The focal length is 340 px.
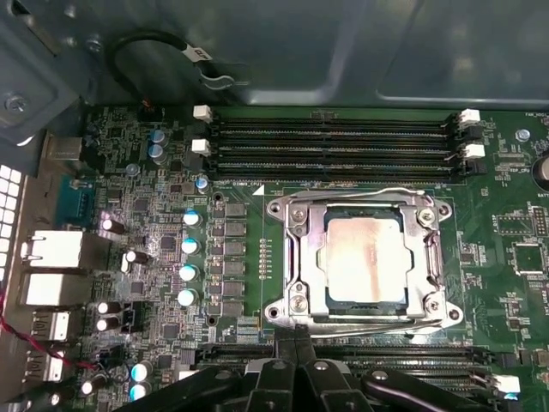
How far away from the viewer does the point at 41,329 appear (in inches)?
6.28

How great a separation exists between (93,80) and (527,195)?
240 millimetres

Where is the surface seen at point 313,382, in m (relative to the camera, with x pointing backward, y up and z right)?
(-0.100, -0.051, 0.012)

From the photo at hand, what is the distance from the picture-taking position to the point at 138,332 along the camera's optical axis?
0.573 ft

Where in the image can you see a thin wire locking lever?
[365,326]

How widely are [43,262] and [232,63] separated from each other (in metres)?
0.130

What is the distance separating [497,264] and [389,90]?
0.113m

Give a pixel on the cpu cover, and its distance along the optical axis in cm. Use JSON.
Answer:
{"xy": [429, 258], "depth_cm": 17.8}

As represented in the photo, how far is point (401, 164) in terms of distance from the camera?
0.193 metres

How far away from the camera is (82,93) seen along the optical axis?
155 millimetres

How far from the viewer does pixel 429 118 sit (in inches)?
7.89

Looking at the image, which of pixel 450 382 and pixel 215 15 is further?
pixel 450 382

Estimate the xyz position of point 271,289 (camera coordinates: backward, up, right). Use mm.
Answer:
(-179, -42, -1)

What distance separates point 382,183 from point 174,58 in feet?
0.417

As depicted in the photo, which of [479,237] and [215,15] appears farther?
[479,237]

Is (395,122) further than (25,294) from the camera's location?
Yes

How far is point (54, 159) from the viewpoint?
169 mm

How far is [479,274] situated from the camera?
182 mm

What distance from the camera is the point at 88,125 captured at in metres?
0.195
